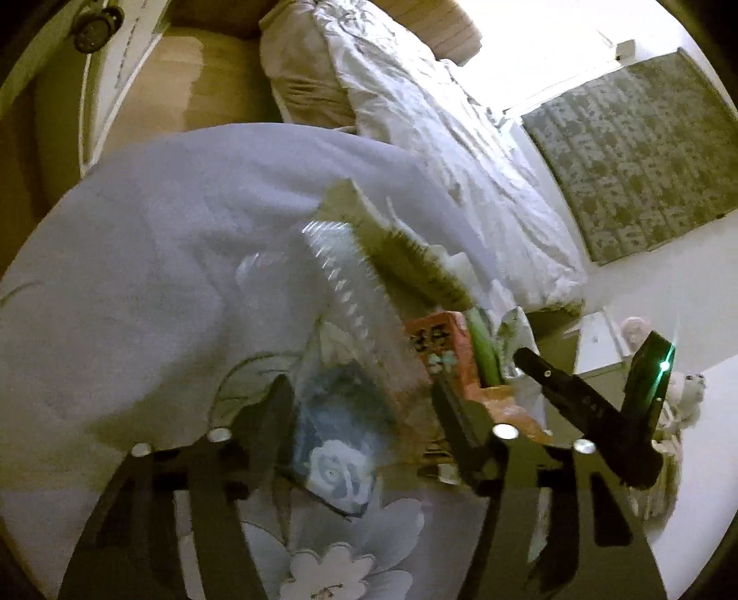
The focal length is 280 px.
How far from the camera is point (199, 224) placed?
11.1 centimetres

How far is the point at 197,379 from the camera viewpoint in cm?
9.7

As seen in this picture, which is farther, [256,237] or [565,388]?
[565,388]

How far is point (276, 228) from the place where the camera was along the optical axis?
0.142m

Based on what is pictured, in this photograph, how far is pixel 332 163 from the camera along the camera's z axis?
187 millimetres

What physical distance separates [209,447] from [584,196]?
2.088 metres

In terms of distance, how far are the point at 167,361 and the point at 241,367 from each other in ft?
0.110

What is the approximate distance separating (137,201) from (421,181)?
0.246 metres

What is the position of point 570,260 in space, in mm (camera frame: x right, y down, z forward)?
(1136, -263, 1234)

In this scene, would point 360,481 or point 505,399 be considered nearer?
point 360,481

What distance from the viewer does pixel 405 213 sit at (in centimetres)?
23.6

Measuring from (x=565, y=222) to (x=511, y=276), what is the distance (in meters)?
1.331

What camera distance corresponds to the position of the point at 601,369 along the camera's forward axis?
1.768 ft

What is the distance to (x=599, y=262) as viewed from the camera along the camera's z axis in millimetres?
1311

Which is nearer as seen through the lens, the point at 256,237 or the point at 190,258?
the point at 190,258

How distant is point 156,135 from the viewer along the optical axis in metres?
0.587

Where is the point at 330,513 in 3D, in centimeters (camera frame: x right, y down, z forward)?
(-1.7, 10.5, 11.7)

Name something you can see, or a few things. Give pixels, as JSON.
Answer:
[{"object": "blue printed wrapper", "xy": [337, 439]}, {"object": "ribbed clear plastic tray", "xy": [351, 296]}]
